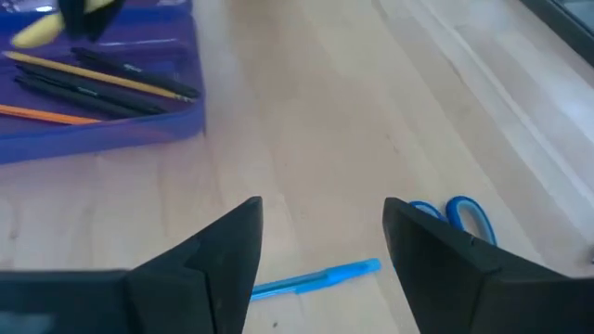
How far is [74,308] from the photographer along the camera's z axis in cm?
3.5

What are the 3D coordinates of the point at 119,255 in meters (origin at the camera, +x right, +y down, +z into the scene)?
(-0.122, 0.062, 0.208)

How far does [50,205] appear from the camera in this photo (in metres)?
0.220

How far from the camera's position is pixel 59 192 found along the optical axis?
226mm

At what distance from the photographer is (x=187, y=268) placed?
60mm

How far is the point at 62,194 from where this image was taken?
0.739 ft

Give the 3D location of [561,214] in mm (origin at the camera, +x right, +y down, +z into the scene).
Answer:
(237, 43, 265)

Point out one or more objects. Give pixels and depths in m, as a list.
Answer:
- blue pen (316, 279): 0.211 m

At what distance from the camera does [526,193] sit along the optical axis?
27.2cm

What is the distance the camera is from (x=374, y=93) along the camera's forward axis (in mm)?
316

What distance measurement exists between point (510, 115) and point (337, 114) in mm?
193

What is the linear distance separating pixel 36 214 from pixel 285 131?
200 millimetres

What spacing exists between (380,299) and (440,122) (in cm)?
18.8

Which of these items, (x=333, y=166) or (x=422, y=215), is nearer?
(x=422, y=215)

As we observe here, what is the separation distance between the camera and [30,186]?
0.225 meters

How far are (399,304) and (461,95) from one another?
9.43 inches

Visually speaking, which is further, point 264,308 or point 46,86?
point 46,86
